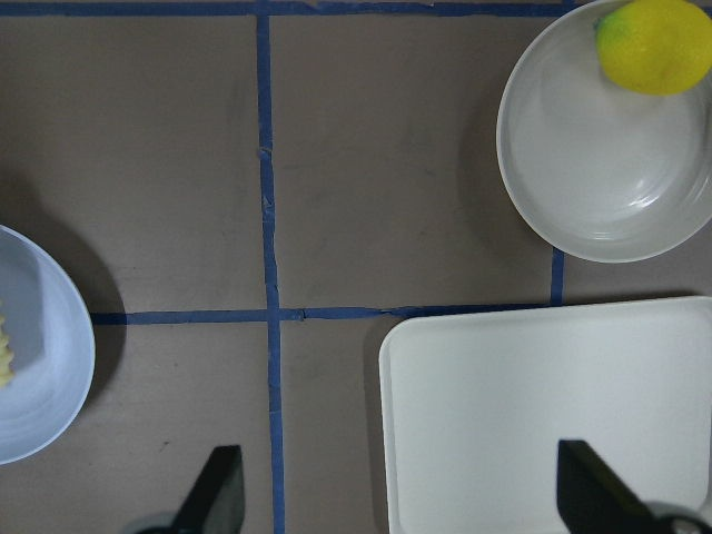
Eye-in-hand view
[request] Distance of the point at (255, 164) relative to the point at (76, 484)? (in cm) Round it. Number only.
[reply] 31
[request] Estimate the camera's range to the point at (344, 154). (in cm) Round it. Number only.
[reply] 41
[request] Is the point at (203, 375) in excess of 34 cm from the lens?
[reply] yes
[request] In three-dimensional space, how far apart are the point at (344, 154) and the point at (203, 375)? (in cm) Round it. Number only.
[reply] 22
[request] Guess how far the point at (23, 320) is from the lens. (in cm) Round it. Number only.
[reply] 42
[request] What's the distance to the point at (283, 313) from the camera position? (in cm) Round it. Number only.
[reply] 43
